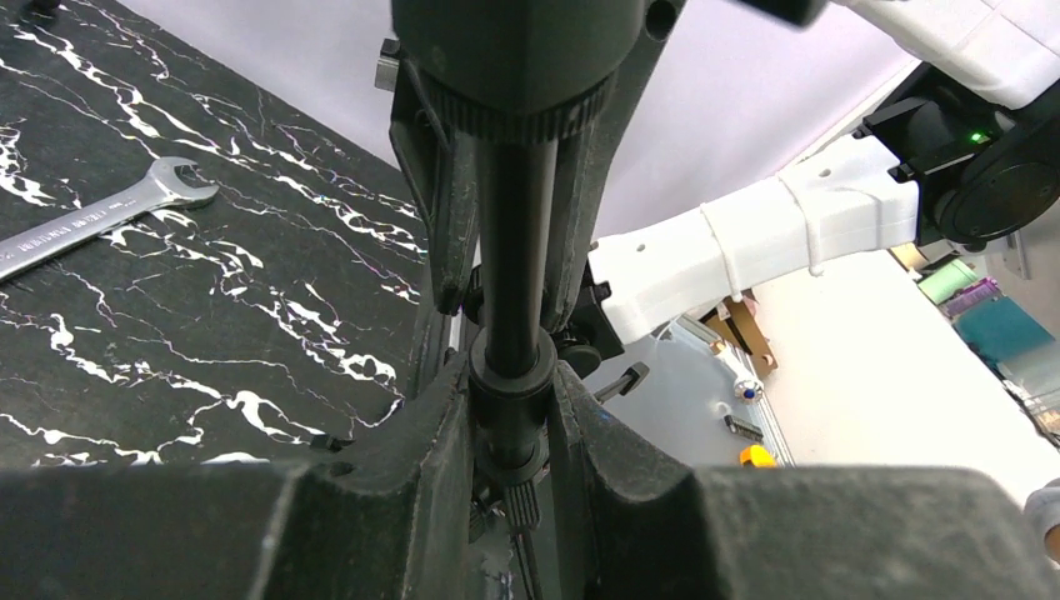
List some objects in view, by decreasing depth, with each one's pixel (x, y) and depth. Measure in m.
- teal box: [1000, 330], 1.989 m
- silver wrench: [161, 188], 0.369 m

